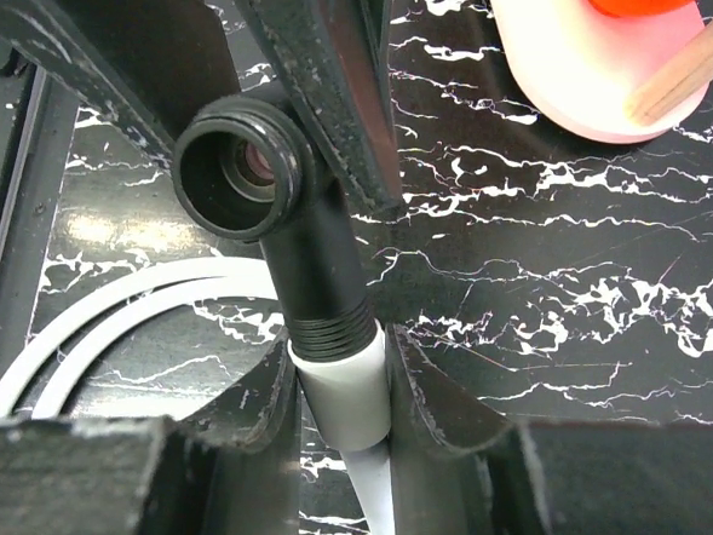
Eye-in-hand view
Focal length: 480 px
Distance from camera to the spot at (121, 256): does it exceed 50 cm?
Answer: no
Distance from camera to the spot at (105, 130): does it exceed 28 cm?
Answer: yes
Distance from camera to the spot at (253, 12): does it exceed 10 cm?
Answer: no
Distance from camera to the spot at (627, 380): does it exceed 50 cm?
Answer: no
